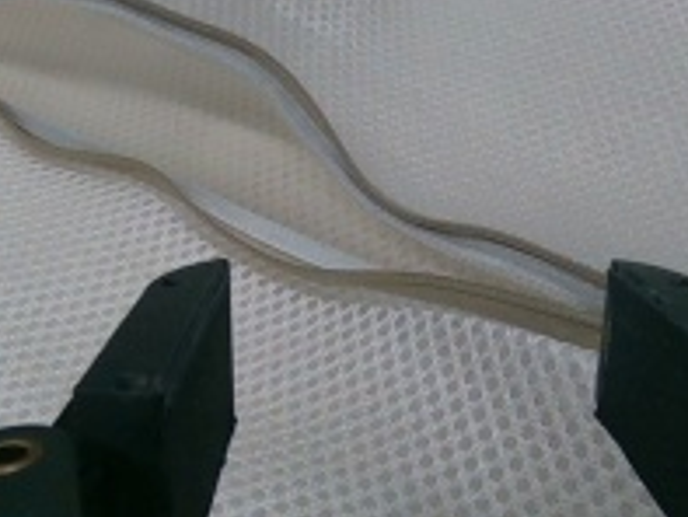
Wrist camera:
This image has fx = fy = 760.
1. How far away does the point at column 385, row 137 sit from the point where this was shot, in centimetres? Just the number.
20.5
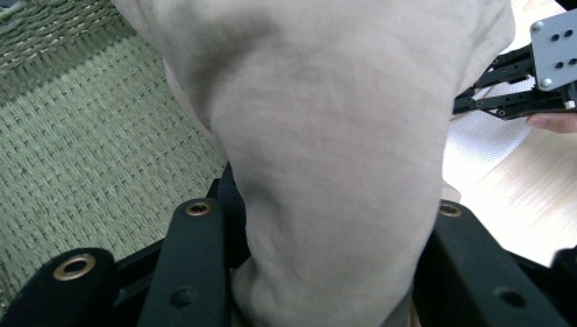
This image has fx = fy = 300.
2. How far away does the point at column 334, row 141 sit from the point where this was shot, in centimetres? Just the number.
5.7
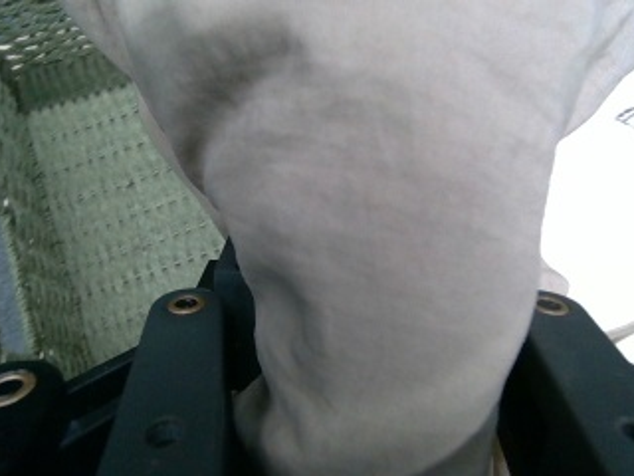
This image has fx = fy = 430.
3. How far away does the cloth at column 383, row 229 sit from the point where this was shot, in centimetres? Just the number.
5.7
